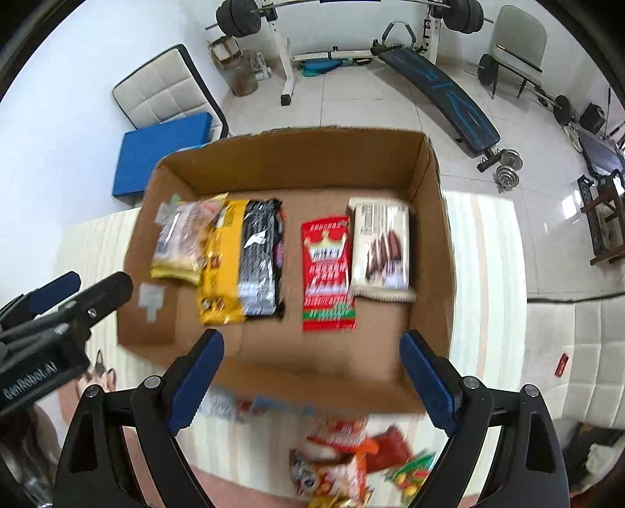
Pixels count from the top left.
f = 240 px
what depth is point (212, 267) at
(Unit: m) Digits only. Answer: 0.270
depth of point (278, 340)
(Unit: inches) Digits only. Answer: 11.0
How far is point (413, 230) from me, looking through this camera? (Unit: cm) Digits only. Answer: 24.5
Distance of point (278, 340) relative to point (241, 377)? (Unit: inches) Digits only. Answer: 3.0
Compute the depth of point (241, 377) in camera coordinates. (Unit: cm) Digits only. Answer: 21.2
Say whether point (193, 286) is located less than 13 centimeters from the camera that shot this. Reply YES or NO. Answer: NO.
